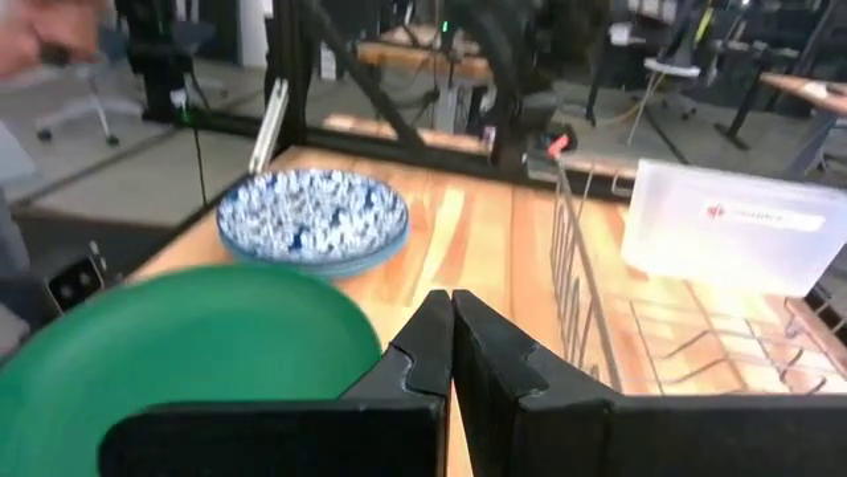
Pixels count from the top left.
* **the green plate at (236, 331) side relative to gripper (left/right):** left
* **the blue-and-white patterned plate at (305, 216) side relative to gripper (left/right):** left
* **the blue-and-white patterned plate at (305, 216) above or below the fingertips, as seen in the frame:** above
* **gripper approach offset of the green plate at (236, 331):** 21.3 centimeters
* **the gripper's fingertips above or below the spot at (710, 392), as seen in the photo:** above
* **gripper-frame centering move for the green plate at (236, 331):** left 16.7 centimeters, down 14.7 centimeters
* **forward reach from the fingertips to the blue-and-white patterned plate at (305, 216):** 38.4 centimeters
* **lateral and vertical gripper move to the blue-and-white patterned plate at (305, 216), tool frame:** left 14.8 centimeters, down 10.1 centimeters
